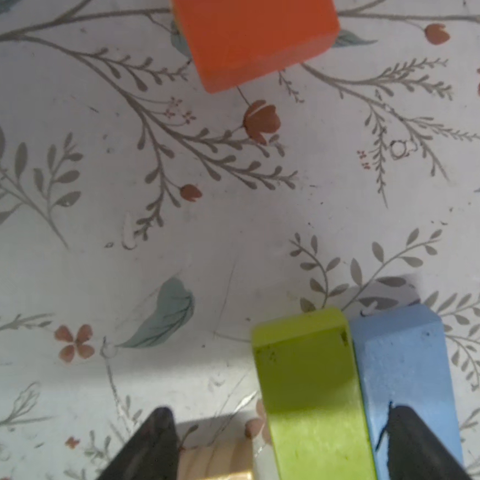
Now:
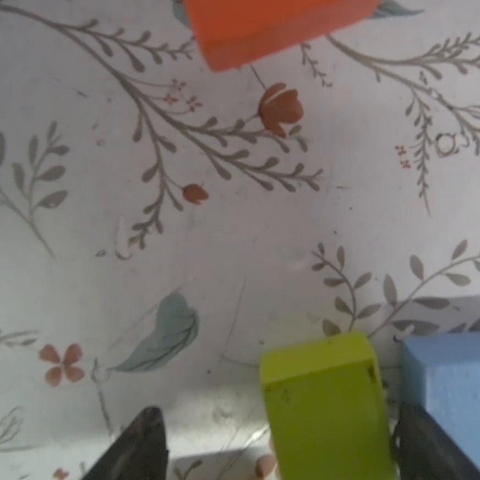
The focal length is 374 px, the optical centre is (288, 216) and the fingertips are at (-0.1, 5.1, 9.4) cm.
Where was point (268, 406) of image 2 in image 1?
[258, 375]
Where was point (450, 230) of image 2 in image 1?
[404, 220]
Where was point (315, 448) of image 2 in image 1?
[296, 405]
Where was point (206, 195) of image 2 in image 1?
[200, 193]
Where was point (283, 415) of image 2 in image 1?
[271, 380]
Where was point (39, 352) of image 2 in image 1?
[55, 332]
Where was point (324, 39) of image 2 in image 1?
[297, 65]
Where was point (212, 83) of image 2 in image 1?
[204, 100]
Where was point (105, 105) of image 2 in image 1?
[114, 119]
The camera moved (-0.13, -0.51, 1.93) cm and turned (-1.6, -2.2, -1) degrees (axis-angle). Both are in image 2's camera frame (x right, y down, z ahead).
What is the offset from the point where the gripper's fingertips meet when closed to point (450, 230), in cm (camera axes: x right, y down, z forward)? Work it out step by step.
Same point in image 1: (404, 220)
Lens distortion: small
With the camera's turn undone = (404, 220) rotated by (1.6, 2.2, 1) degrees = (420, 212)
Shift in x = 420 - 450 = -30 px
Pixels from centre = 420 - 288 = 132 px
Depth = (focal length * move right - pixels from centre * move ahead) / shift = (374 * (-0.13) - 132 * 1.93) / (-30) = (-48.62 - 254.76) / (-30) = -303.38 / (-30) = 10.1 cm
Right of the camera = (x - centre x) * depth / focal length = (450 - 288) * 10.1 / 374 = 4.4 cm
Down from the camera = (y - centre y) * depth / focal length = (230 - 216) * 10.1 / 374 = 0.4 cm
From the fingertips = (right, down, depth) - fingertips = (4.4, 0.4, 10.1) - (-0.1, 5.1, 9.4) = (4.5, -4.7, 0.7) cm
Between the fingers? no
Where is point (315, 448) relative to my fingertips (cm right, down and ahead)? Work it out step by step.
Same point in image 1: (296, 405)
Lens distortion: small
With the camera's turn undone = (296, 405) rotated by (1.6, 2.2, 1) degrees = (307, 393)
Shift in y = 393 - 448 = -55 px
Pixels from centre = 393 - 216 = 177 px
Depth = (focal length * move down - pixels from centre * move ahead) / shift = (374 * (-0.51) - 177 * 1.93) / (-55) = (-190.74 - 341.61) / (-55) = -532.35 / (-55) = 9.7 cm
Right of the camera ~ 0.7 cm
Down from the camera ~ 5.7 cm
From the fingertips = (right, down, depth) - fingertips = (0.7, 5.7, 9.7) - (-0.1, 5.1, 9.4) = (0.8, 0.6, 0.3) cm
Between the fingers? yes
